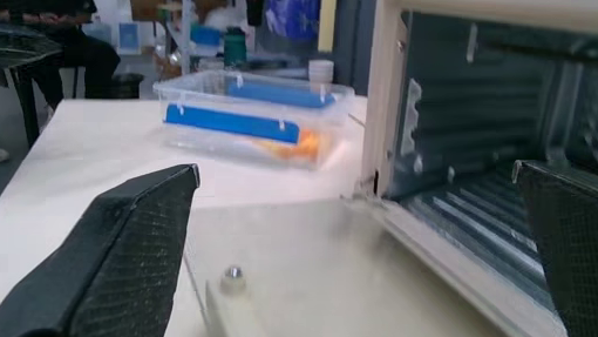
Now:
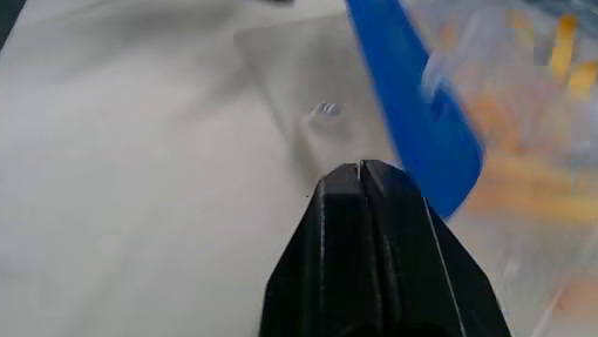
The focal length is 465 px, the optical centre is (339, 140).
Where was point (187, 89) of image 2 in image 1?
hidden
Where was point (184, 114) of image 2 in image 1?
hidden
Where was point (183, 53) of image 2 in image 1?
hidden
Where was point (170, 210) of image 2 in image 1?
out of view
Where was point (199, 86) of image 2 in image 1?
hidden
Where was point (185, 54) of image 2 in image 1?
hidden
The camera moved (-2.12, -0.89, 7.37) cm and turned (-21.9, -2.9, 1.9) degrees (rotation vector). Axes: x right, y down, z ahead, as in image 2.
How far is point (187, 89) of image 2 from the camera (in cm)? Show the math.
In image 1: hidden, so can't triangulate
Depth: about 22.9 cm
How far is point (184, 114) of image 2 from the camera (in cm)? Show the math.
In image 1: hidden, so can't triangulate
Depth: about 21.5 cm
